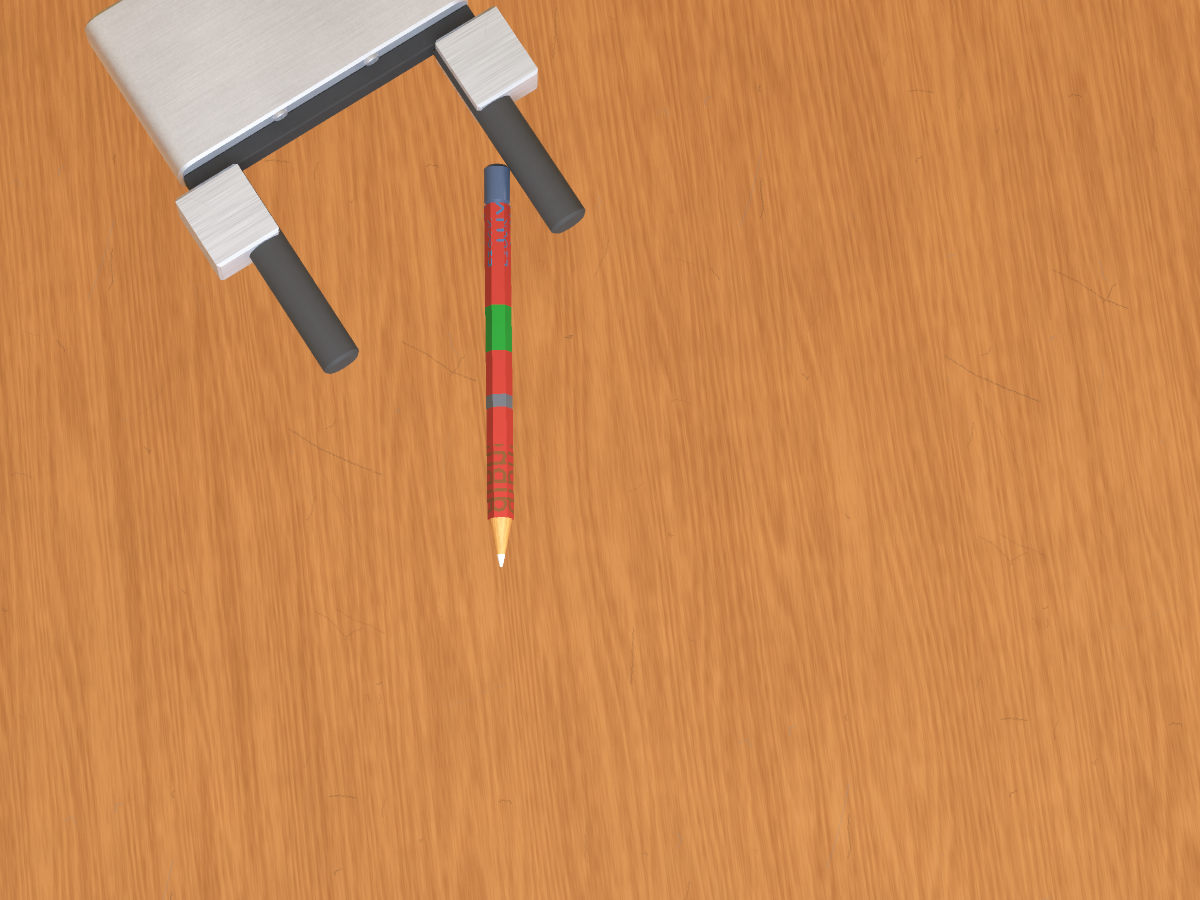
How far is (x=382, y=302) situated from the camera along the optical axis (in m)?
2.375

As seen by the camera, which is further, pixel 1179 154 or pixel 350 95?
pixel 1179 154

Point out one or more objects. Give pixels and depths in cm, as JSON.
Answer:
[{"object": "pencil", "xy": [498, 354], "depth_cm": 132.9}]

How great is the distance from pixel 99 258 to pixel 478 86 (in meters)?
1.067

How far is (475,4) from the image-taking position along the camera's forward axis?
7.958 ft

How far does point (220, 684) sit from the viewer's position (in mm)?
2313

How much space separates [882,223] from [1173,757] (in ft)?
1.125

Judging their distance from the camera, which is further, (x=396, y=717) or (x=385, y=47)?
(x=396, y=717)

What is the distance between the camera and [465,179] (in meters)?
2.396

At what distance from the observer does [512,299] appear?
2.376 metres

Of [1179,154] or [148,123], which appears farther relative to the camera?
[1179,154]

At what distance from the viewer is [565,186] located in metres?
1.340

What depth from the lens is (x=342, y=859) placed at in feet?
7.503

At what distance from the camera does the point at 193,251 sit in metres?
2.383

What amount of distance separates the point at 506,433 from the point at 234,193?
11.5 cm

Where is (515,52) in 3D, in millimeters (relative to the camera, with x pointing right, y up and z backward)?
(-27, 126, -1345)

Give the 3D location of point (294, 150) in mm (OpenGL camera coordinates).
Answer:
(-173, 170, -2400)

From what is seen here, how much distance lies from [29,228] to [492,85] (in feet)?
3.550
